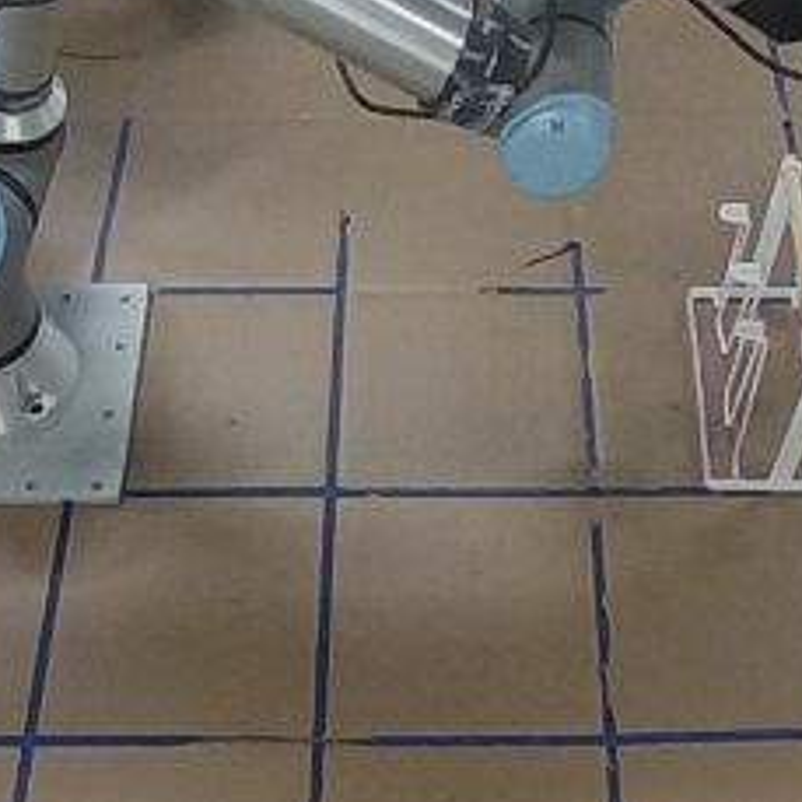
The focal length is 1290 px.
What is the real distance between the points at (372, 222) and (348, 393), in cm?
21.7
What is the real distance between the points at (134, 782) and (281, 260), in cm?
55.9
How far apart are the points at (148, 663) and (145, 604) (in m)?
0.058
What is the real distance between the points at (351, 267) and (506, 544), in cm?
35.7
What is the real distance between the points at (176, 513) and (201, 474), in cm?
4.4
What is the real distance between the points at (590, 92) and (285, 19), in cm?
20.3
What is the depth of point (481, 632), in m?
1.112
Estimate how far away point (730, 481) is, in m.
1.181
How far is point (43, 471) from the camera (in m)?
1.181
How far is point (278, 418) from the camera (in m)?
1.221
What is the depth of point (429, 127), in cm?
140.6
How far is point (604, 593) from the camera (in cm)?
112.4
